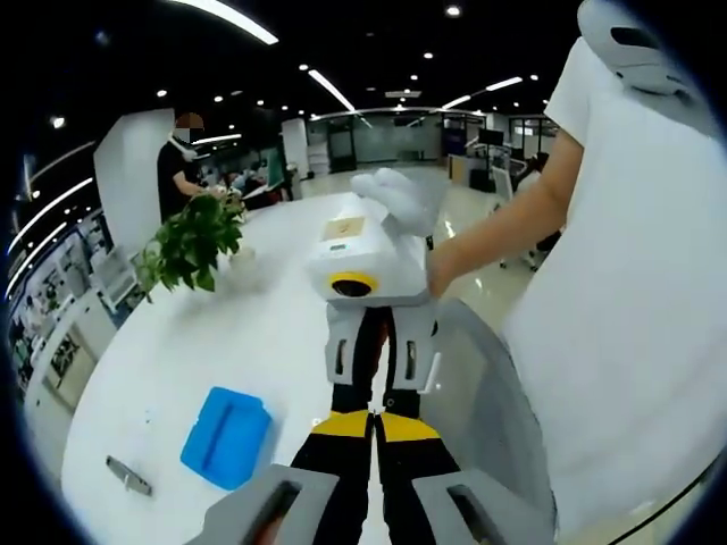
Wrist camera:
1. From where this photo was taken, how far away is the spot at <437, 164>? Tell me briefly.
Approximately 5.506 m.
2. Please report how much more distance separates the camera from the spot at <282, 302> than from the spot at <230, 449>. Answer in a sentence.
The spot at <282, 302> is 0.323 m farther back.
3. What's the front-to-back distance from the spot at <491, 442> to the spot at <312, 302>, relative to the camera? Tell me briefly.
0.323 m behind.
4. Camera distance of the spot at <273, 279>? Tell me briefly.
Around 0.716 m.
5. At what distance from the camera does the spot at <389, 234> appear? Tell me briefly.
0.120 m.
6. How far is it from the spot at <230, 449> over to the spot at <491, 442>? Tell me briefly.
Somewhere around 0.427 m.
